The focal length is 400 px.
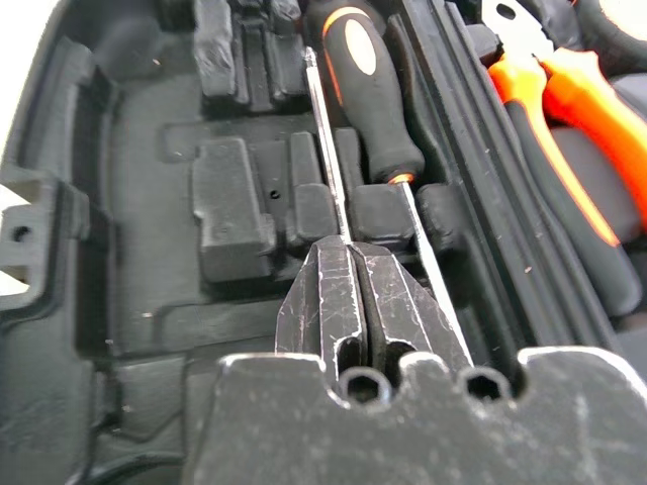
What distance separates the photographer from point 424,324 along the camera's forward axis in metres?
0.07

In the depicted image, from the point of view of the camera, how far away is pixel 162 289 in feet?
0.41

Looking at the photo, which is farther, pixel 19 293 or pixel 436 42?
pixel 436 42

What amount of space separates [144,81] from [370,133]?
93mm

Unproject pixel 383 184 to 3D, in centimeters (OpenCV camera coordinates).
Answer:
(2.0, -1.7, 12.6)

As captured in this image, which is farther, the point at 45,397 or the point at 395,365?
the point at 45,397

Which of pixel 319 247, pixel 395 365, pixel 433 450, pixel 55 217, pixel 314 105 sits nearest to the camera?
pixel 433 450

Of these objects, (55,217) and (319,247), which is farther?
(55,217)

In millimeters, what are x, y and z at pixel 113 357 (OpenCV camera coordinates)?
(-56, 32, 109)

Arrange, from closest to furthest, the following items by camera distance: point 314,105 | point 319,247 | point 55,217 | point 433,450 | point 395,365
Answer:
point 433,450 < point 395,365 < point 319,247 < point 55,217 < point 314,105

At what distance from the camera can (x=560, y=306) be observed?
0.355 feet

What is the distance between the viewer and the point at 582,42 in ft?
0.55

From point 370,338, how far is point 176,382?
6.2 centimetres

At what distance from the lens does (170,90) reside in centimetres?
15.7

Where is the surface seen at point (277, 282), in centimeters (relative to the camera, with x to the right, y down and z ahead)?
(-1.3, 1.3, 11.9)

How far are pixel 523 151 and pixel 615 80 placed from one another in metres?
0.06

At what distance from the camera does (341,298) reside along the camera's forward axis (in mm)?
69

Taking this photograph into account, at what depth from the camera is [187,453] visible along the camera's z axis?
0.309ft

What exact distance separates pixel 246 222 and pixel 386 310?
6.1cm

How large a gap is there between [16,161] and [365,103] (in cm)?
10.9

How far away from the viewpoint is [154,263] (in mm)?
127

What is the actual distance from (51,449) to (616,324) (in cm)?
14.7

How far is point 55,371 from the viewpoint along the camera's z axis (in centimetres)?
9.6
